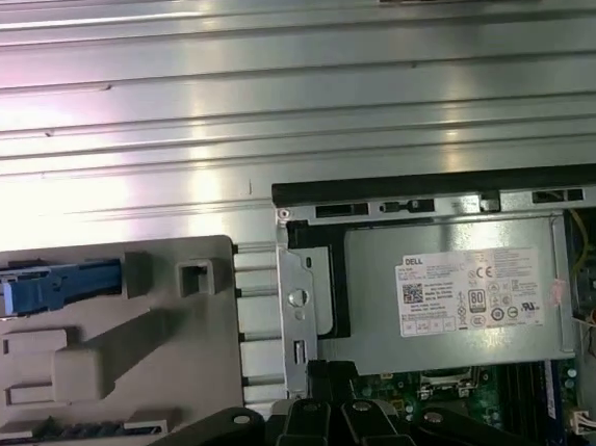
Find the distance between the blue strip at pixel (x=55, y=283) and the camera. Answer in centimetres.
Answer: About 24.2 centimetres from the camera.
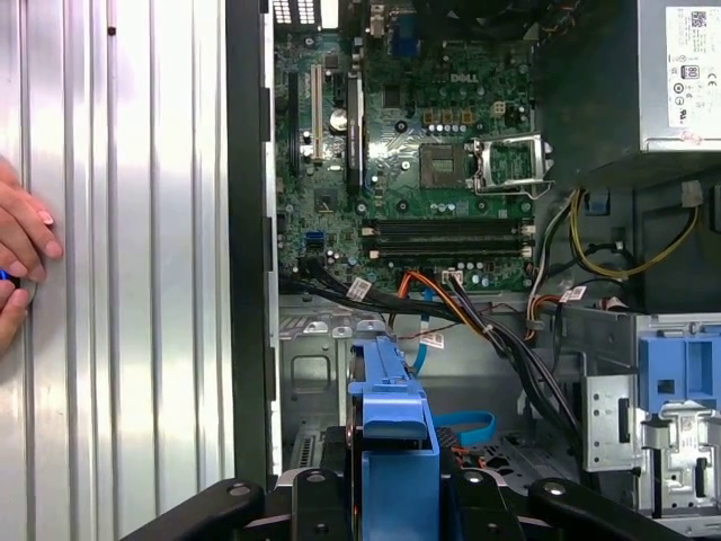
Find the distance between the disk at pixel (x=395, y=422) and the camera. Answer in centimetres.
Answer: About 12.6 centimetres from the camera.
